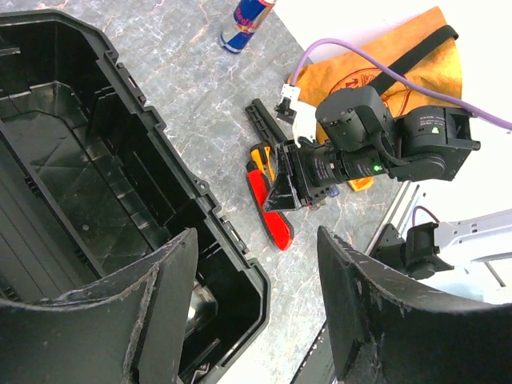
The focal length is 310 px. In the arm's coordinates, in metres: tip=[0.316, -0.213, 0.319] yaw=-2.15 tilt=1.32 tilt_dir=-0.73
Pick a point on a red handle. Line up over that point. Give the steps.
Red handle: pixel (280, 230)
Spot straight below the gripper: (135, 294)
Offset right in the image ≈ 0.208 m
Offset up in the image ≈ 0.111 m
Image right, in the arm's axes = (cos(yaw), sin(yaw)) = (cos(-2.15), sin(-2.15)) = (-0.547, -0.837)
Image up, in the arm's axes = (-sin(yaw), cos(yaw)) = (0.837, -0.547)
Move = offset right × image right + offset up × image up = 0.208 × (-0.547, -0.837) + 0.111 × (0.837, -0.547) = (-0.021, -0.235) m
New position = tip + move = (0.316, -0.213) + (-0.021, -0.235) = (0.295, -0.448) m
Distance to move = √((-0.021)² + (-0.235)²) = 0.236 m
Lined up before the move (within 0.02 m)? 0.236 ≥ 0.02, so no
